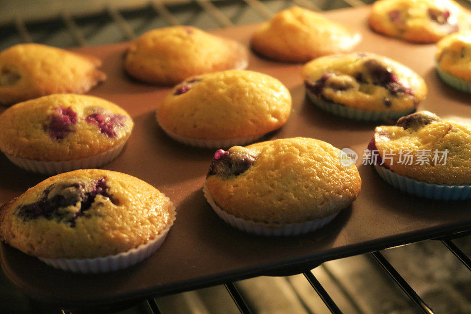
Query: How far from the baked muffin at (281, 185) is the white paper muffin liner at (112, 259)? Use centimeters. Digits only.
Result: 8.8
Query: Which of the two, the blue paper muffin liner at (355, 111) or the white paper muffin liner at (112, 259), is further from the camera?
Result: blue paper muffin liner
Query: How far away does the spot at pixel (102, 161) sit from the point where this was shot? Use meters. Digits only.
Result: 0.410
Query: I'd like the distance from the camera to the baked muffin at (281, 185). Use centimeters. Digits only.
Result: 36.0
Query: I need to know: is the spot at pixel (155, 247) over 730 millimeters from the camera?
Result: nope
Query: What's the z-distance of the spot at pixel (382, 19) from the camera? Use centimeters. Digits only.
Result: 55.5
